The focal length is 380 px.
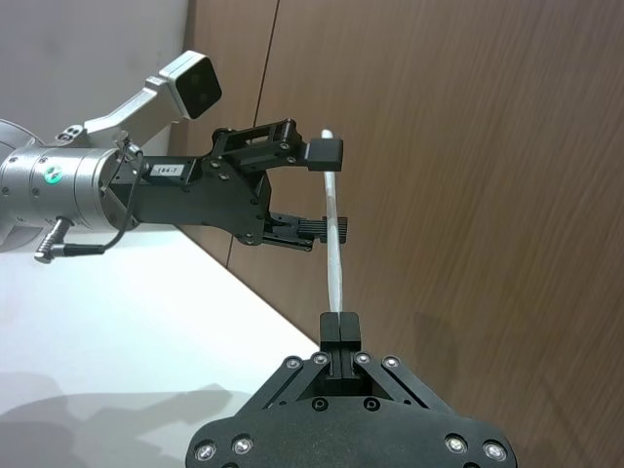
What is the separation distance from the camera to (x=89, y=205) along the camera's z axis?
0.242 m

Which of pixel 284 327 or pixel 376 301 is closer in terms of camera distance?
pixel 376 301

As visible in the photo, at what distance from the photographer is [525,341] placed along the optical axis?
37.1 cm

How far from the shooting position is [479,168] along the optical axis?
0.400 meters

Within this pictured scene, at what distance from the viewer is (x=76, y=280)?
587mm

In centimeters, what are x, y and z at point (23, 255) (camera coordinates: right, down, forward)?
(-47.1, 3.5, 61.6)

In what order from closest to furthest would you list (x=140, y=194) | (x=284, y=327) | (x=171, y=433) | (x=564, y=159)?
1. (x=140, y=194)
2. (x=564, y=159)
3. (x=171, y=433)
4. (x=284, y=327)

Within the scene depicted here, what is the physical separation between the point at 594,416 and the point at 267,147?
36.2cm

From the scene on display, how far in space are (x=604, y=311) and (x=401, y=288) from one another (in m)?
0.205

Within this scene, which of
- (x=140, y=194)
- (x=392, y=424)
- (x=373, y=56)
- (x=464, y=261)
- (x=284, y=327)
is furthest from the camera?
(x=284, y=327)

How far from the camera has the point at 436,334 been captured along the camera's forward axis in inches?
17.34

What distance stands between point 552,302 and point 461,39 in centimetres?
28.6

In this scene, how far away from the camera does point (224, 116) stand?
75.1cm

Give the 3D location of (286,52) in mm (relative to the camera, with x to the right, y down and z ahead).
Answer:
(-45, -294, 616)

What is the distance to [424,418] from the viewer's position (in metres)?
0.094

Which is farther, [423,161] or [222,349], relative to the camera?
[222,349]

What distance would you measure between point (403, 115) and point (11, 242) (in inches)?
16.09

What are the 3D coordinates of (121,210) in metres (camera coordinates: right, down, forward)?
(-0.129, -0.016, 0.256)

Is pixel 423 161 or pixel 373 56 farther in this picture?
pixel 373 56

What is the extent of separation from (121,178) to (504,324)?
1.208 ft

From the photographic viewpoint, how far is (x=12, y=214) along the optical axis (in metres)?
0.260

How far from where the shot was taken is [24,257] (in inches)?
24.07

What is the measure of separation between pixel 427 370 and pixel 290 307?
25.2 centimetres
